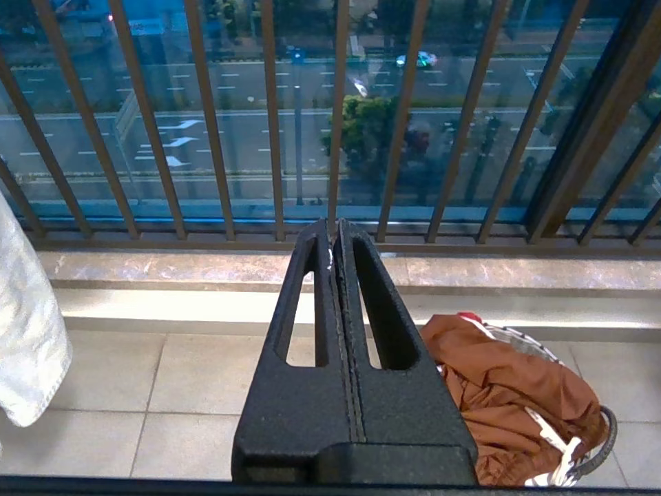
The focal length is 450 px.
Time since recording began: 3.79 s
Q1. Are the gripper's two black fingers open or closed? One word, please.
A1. Closed

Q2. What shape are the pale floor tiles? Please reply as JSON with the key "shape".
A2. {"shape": "rectangular"}

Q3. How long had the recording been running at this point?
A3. 3.79 seconds

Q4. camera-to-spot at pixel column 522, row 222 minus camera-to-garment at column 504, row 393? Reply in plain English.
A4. by 41.3 cm

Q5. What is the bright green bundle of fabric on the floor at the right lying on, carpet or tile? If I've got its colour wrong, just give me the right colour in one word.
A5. Brown

